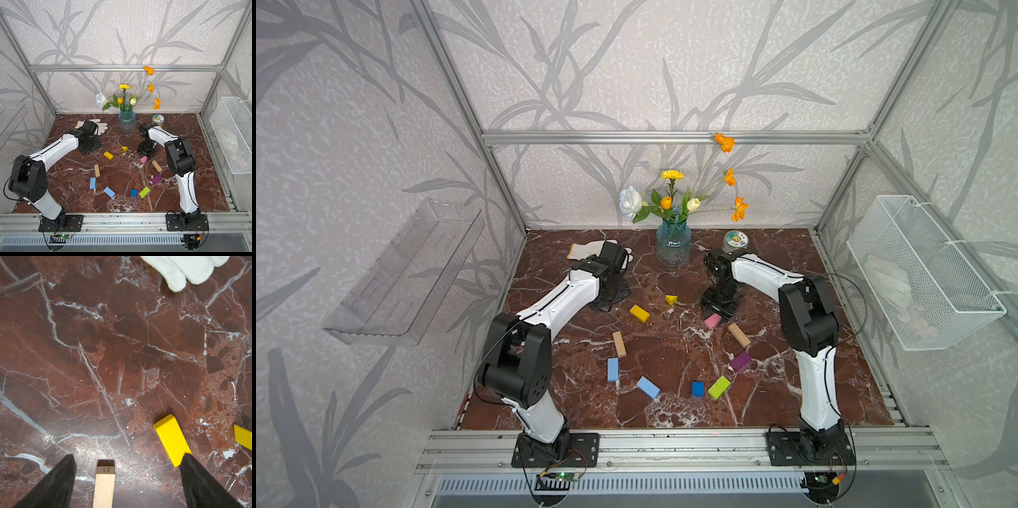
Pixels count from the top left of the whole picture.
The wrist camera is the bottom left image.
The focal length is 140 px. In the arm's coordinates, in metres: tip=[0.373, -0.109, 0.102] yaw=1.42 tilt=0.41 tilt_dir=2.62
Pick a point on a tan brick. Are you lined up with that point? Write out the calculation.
Tan brick: at (104, 483)
Where the gripper would land: (117, 416)
Offset right in the picture ~ -0.019 m
Offset up in the picture ~ -0.076 m
Picture right, in the arm's axes = (cos(yaw), sin(yaw)) = (cos(1.42), sin(1.42)) = (0.150, 0.989)
Picture up, in the arm's axes = (-sin(yaw), cos(yaw)) = (-0.989, 0.150)
Move = offset right * picture right + offset up * picture up = -0.019 * (0.150, 0.989) + (-0.076) * (-0.989, 0.150) = (0.072, -0.030) m
Goal = tip + move = (0.373, -0.109) + (0.072, -0.030) = (0.445, -0.139) m
Distance to move = sqrt(0.072**2 + (-0.030)**2) = 0.078 m
Lined up (within 0.02 m)? 0.078 >= 0.02, so no
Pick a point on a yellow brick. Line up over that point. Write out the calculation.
Yellow brick: at (169, 437)
Where the gripper would land: (117, 416)
Offset right in the picture ~ 0.065 m
Offset up in the picture ~ -0.024 m
Picture right, in the arm's axes = (cos(yaw), sin(yaw)) = (cos(1.42), sin(1.42)) = (0.150, 0.989)
Picture up, in the arm's axes = (-sin(yaw), cos(yaw)) = (-0.989, 0.150)
Move = offset right * picture right + offset up * picture up = 0.065 * (0.150, 0.989) + (-0.024) * (-0.989, 0.150) = (0.033, 0.061) m
Goal = tip + move = (0.373, -0.109) + (0.033, 0.061) = (0.406, -0.048) m
Distance to move = sqrt(0.033**2 + 0.061**2) = 0.069 m
Lined up before moving (within 0.02 m)? 0.069 >= 0.02, so no
